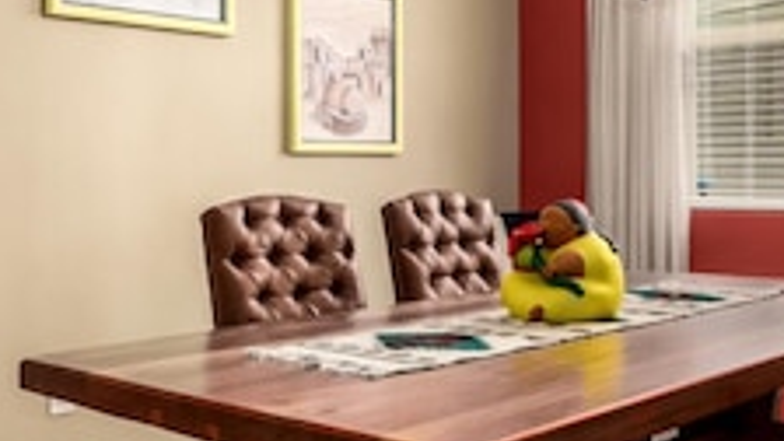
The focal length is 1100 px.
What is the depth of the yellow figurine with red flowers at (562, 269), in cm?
243.2
